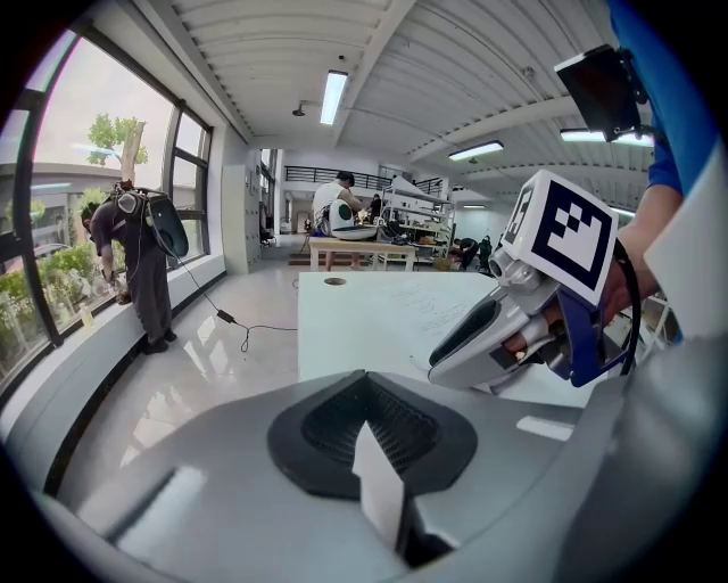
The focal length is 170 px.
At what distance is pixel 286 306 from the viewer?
189.2cm

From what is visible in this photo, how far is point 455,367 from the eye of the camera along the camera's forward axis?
0.13m

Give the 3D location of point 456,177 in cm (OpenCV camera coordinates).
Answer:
(269.4, -324.2, 408.7)

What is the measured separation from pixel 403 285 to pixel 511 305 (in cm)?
34.8

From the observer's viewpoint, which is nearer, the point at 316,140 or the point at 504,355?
the point at 504,355

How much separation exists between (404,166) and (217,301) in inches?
194.11

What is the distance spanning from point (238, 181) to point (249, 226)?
789mm

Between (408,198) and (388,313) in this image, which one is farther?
(408,198)

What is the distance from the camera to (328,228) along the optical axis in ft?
5.72

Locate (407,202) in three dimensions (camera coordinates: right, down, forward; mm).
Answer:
(1170, -2294, 4163)

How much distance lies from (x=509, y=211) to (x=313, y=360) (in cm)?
713.6

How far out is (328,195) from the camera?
1790 millimetres

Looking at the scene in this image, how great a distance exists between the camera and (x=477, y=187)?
14.255 ft

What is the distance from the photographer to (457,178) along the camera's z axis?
4101 mm

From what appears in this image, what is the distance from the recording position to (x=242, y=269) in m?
2.64

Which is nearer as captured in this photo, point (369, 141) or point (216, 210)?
point (216, 210)

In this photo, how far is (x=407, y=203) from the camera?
13.706 feet

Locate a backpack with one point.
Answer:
(168, 228)
